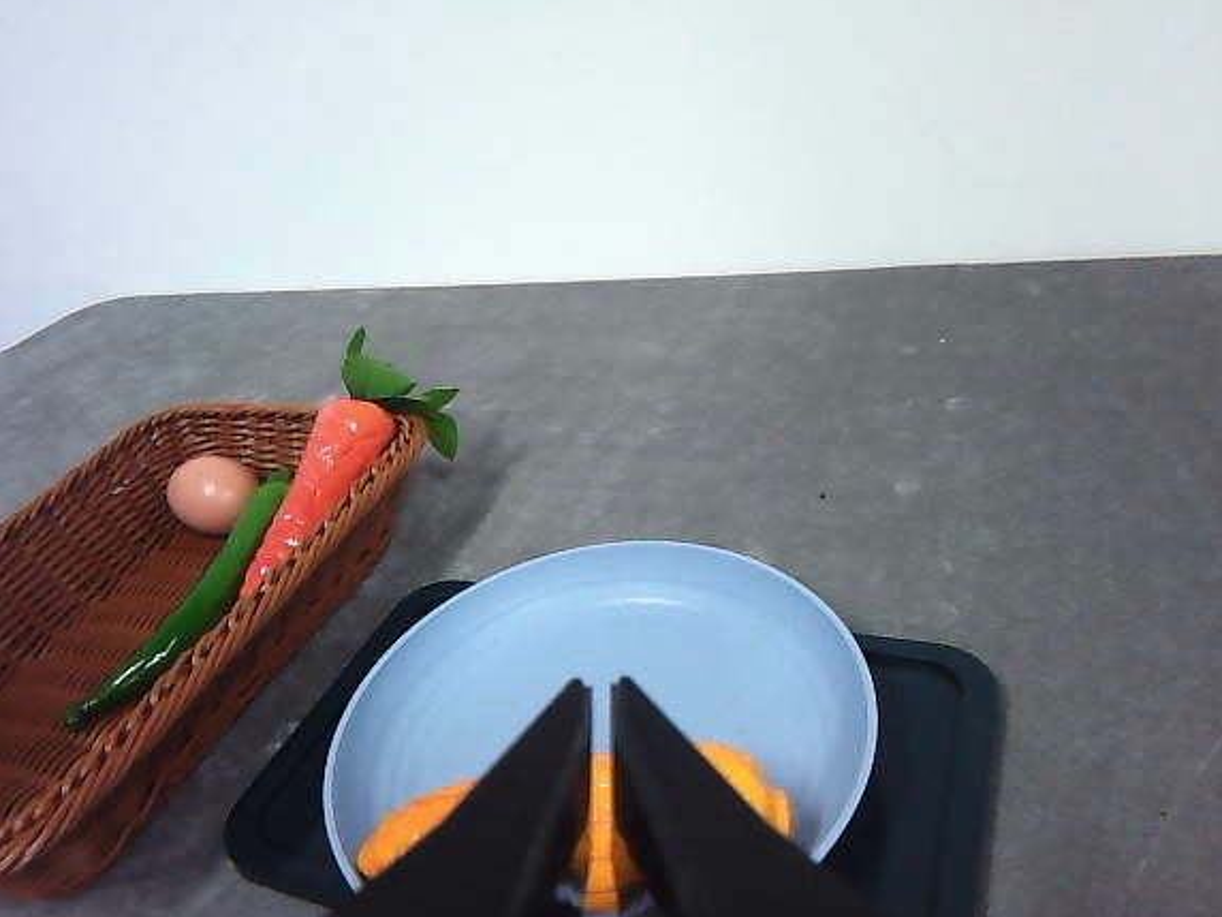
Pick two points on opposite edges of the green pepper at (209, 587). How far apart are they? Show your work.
Actual size ≈ 12.3 cm
Edge pixels: (104, 712), (281, 504)
Size in the image = √((281 - 104)² + (712 - 504)²) = 273 px
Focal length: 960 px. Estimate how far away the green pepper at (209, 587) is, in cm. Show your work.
Distance = focal length · actual size / size in the image = 960 · 12.3 / 273 = 43.3 cm
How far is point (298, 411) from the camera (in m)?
0.54
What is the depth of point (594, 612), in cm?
41.7
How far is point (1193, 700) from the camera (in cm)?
34.2
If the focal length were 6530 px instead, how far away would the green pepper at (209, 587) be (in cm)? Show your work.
Distance = focal length · actual size / size in the image = 6530 · 12.3 / 273 = 294.2 cm
